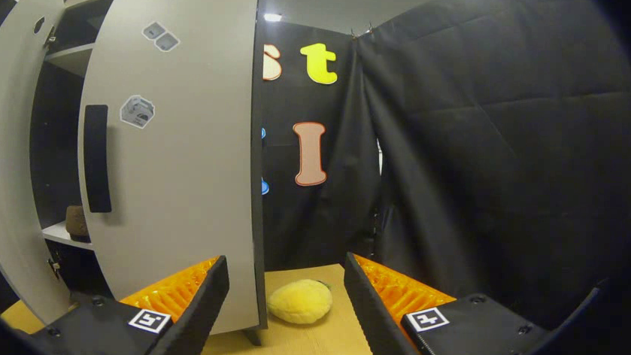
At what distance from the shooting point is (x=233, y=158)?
309mm

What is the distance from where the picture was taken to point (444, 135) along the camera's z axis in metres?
0.794

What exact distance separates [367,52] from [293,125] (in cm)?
64.0

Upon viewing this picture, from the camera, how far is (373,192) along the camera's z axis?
1.146m

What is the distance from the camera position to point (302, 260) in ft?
3.755

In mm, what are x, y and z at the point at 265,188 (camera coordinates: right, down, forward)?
(-215, 55, 1012)

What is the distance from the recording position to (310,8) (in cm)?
103.4

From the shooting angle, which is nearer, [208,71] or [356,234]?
[208,71]

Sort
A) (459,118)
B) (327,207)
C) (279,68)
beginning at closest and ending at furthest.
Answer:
(459,118), (279,68), (327,207)

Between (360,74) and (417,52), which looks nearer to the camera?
(417,52)

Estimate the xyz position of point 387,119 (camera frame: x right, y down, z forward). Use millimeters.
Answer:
(342, -295, 1051)

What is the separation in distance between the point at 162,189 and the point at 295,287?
510 millimetres

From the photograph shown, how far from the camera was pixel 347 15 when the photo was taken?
1075mm

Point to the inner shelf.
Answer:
(55, 232)

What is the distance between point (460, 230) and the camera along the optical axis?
72.8 centimetres

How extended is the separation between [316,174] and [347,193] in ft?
0.641

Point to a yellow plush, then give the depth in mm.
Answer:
[299, 301], 562 mm

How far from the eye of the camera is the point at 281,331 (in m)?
0.511

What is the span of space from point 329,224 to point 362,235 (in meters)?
0.182
